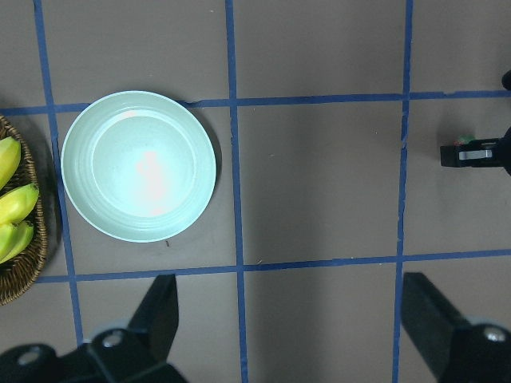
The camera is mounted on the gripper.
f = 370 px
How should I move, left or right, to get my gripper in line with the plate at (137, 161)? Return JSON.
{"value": "left"}

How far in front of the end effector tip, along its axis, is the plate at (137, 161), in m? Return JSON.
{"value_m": 0.343}

